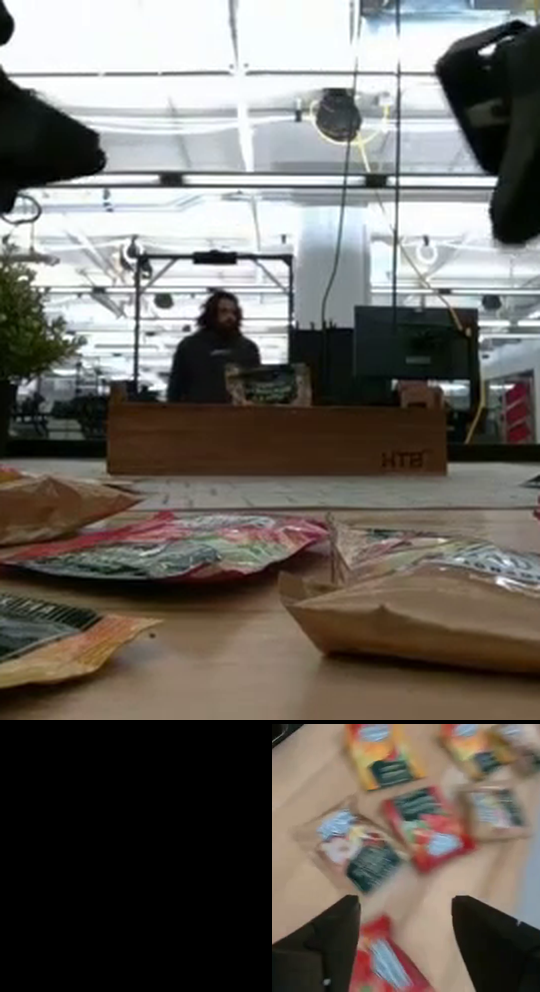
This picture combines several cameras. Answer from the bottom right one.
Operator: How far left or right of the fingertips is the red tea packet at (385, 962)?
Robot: left by 0.9 centimetres
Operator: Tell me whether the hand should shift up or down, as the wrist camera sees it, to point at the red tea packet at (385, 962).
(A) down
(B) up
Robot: A
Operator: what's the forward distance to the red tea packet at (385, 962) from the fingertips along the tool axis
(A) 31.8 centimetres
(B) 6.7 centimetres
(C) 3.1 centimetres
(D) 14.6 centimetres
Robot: C
